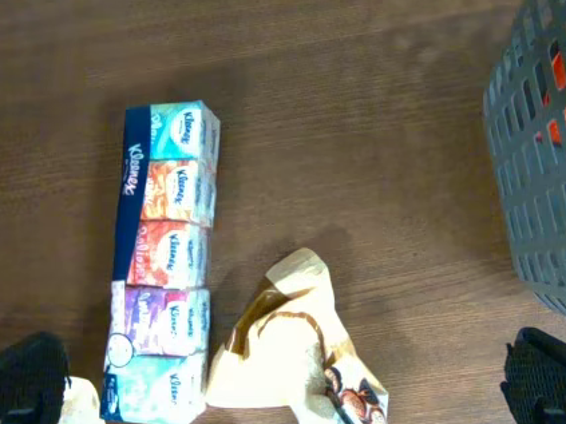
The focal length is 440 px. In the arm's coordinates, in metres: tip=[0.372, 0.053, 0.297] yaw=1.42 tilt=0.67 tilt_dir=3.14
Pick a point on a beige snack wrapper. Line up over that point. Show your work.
Beige snack wrapper: pixel (287, 363)
Going straight down, the gripper lands at: (335, 307)
Error right in the picture ≈ -0.040 m
Error up in the picture ≈ -0.044 m
Picture right, in the arm's axes = (cos(yaw), sin(yaw)) = (cos(1.42), sin(1.42)) = (0.150, 0.989)
Picture up, in the arm's axes = (-sin(yaw), cos(yaw)) = (-0.989, 0.150)
Move = error right * picture right + error up * picture up = -0.040 * (0.150, 0.989) + (-0.044) * (-0.989, 0.150) = (0.038, -0.046) m
Goal = tip + move = (0.372, 0.053) + (0.038, -0.046) = (0.410, 0.007) m
Length of the move = sqrt(0.038^2 + (-0.046)^2) = 0.060 m
Lined up already (within 0.02 m)? 0.060 >= 0.02, so no
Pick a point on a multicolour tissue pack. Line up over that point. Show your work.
Multicolour tissue pack: pixel (155, 369)
Going straight down, the gripper lands at: (335, 307)
Error right in the picture ≈ -0.141 m
Error up in the picture ≈ -0.049 m
Picture right, in the arm's axes = (cos(yaw), sin(yaw)) = (cos(1.42), sin(1.42)) = (0.150, 0.989)
Picture up, in the arm's axes = (-sin(yaw), cos(yaw)) = (-0.989, 0.150)
Move = error right * picture right + error up * picture up = -0.141 * (0.150, 0.989) + (-0.049) * (-0.989, 0.150) = (0.027, -0.147) m
Goal = tip + move = (0.372, 0.053) + (0.027, -0.147) = (0.399, -0.094) m
Length of the move = sqrt(0.027^2 + (-0.147)^2) = 0.149 m
Lined up already (within 0.02 m)? 0.149 >= 0.02, so no
